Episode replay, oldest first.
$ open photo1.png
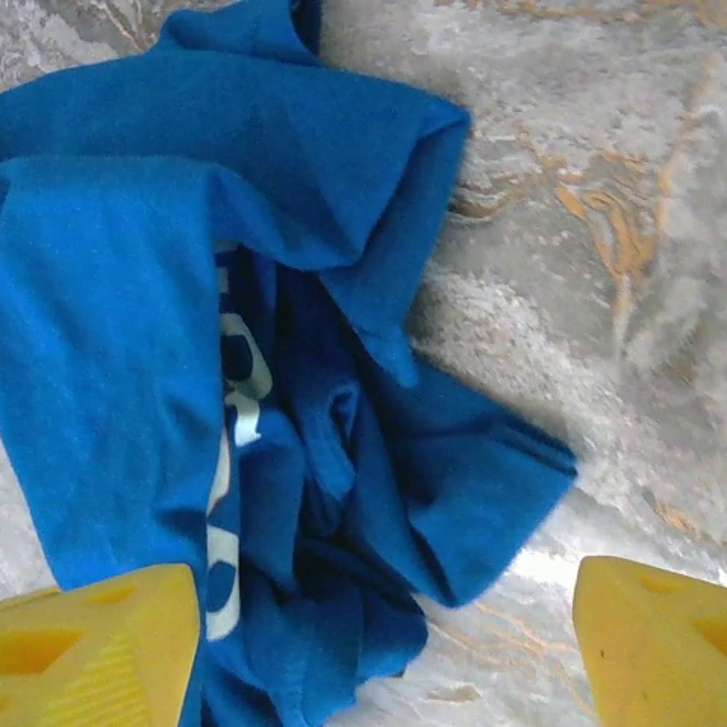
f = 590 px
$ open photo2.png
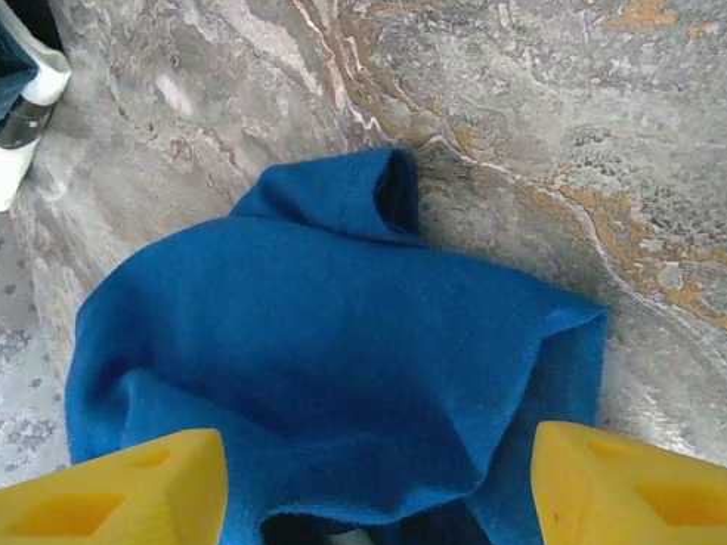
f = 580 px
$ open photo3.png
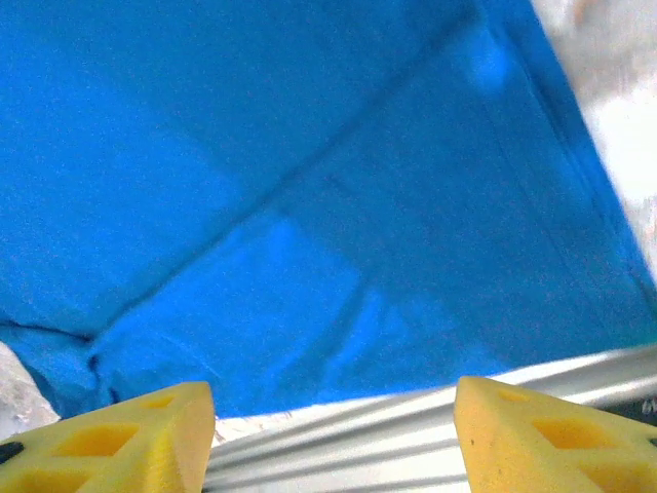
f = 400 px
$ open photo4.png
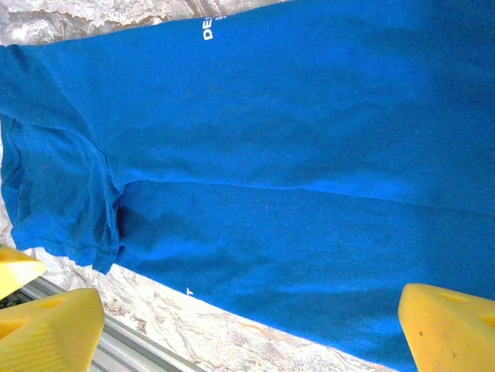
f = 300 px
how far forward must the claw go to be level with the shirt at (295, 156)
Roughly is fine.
11 cm
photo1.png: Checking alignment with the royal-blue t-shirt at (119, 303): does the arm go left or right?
left
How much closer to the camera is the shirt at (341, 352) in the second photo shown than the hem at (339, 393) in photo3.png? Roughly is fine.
12 cm
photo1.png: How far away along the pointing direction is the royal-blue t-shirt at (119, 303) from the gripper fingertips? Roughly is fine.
6 cm
